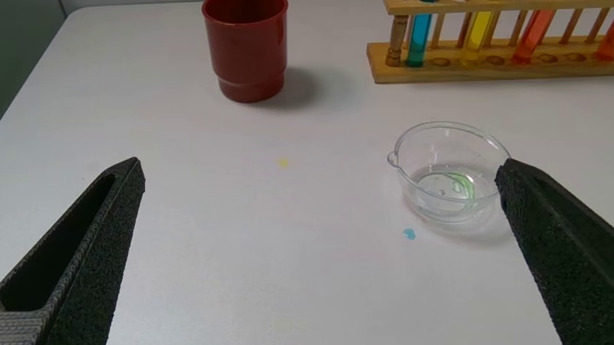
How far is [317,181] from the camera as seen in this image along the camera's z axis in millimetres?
392

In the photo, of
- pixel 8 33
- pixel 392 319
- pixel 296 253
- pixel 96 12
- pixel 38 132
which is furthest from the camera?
pixel 8 33

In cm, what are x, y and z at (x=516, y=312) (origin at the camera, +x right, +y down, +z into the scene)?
(14.0, 9.4, 31.0)

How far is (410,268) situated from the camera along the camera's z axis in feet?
1.092

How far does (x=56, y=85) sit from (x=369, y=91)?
1.115ft

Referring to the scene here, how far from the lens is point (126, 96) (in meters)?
0.474

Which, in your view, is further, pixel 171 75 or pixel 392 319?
pixel 171 75

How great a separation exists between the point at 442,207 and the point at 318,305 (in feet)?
0.411

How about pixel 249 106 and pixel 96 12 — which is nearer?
pixel 249 106

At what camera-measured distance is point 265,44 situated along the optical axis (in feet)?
1.396

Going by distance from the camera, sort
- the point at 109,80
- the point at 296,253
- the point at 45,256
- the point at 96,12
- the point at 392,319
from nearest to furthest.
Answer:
the point at 45,256
the point at 392,319
the point at 296,253
the point at 109,80
the point at 96,12

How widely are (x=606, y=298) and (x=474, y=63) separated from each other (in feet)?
1.513

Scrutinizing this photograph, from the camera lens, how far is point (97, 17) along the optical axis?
1.944ft

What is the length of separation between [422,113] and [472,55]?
108 millimetres

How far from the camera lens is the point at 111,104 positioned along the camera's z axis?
1.516 ft

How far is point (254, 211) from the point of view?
36.7cm

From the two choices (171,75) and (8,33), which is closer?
(171,75)

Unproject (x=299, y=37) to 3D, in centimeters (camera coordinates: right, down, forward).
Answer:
(-1.0, -16.3, 55.8)

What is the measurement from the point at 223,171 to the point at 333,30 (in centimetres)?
26.9

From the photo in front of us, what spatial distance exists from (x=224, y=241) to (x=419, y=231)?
5.94 inches

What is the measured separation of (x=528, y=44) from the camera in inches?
19.52

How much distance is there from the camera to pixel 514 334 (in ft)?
0.981

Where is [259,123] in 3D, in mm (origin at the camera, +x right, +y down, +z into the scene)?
(-47, -48, 445)
